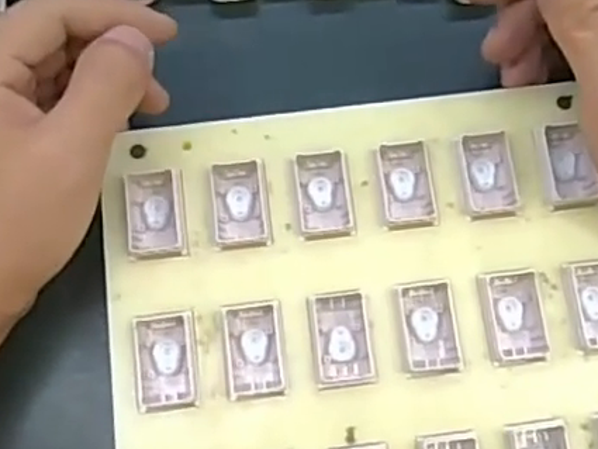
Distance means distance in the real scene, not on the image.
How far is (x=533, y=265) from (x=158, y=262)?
140 mm

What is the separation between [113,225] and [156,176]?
0.084ft

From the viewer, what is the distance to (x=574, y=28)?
0.263 m

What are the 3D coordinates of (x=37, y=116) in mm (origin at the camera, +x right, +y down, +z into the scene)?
(-88, -36, 281)

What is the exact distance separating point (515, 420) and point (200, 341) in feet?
0.382

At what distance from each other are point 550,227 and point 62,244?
17.8 centimetres

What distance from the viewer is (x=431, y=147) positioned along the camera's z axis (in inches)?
12.62

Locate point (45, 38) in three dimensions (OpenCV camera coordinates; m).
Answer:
(-0.087, -0.064, 0.288)

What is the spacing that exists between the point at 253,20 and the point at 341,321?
0.488 ft

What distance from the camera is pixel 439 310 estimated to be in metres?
0.310

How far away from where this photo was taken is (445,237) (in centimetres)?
31.1

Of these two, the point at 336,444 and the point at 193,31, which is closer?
the point at 336,444

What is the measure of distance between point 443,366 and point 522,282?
0.148 ft

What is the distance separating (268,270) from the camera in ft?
1.016

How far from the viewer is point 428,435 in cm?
29.4

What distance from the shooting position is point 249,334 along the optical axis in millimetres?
310

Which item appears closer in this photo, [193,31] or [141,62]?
[141,62]

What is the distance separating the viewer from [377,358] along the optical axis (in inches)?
11.84

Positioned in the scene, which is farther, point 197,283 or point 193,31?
point 193,31

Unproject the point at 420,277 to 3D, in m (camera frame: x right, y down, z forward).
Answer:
(0.045, 0.020, 0.306)

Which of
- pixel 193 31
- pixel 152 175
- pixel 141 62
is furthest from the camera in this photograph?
pixel 193 31

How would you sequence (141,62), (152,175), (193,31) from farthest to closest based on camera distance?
(193,31) → (152,175) → (141,62)

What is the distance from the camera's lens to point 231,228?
0.318 meters
